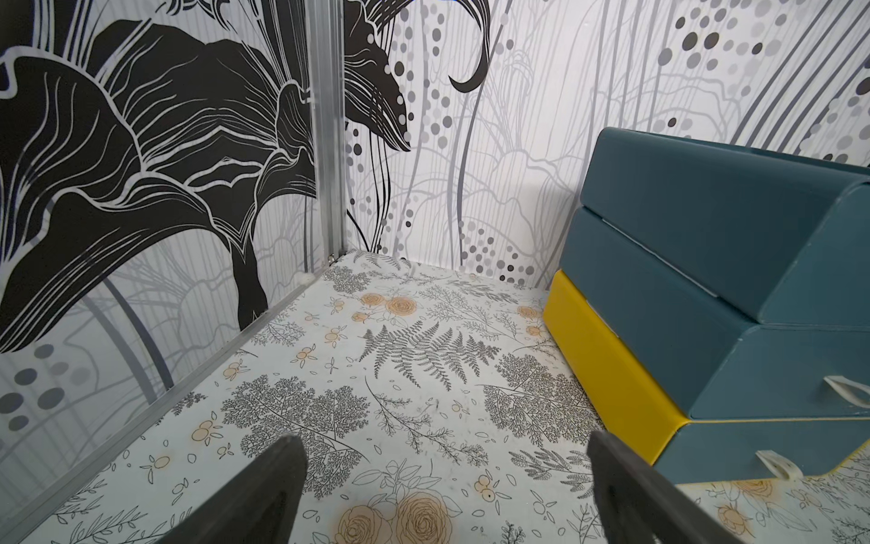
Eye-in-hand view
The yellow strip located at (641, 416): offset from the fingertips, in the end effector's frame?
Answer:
The gripper should go 15.4 cm right, 10.8 cm down and 9.9 cm forward.
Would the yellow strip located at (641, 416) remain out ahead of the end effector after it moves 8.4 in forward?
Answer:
no
